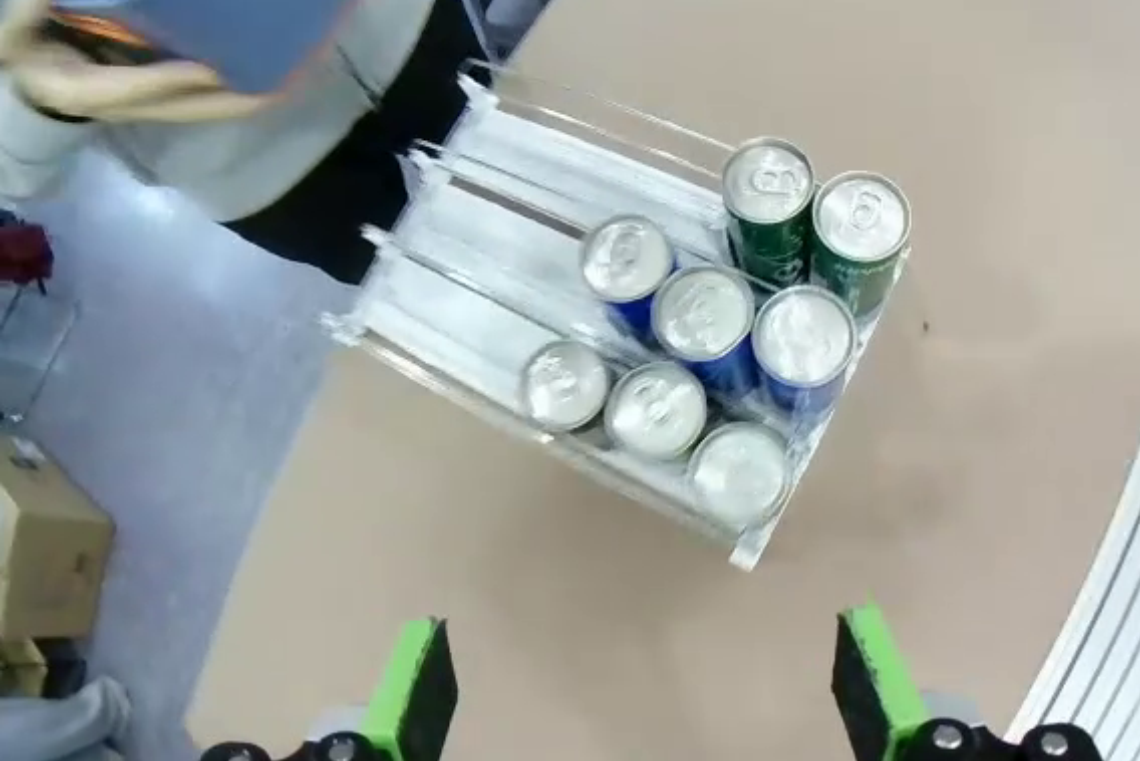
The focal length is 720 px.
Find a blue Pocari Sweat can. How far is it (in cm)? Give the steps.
Pixel: (805, 330)
Opposite edges: (753, 350), (853, 350)
Size in pixels = 853 - 753 = 100 px
Actual size ≈ 5.1 cm
Depth = focal length * actual size / size in pixels = 720 * 5.1 / 100 = 36.7 cm
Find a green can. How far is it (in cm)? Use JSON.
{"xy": [864, 209], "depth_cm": 36.0}
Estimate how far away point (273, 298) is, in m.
1.657
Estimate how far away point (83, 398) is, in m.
1.764
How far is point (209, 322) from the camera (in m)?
1.691
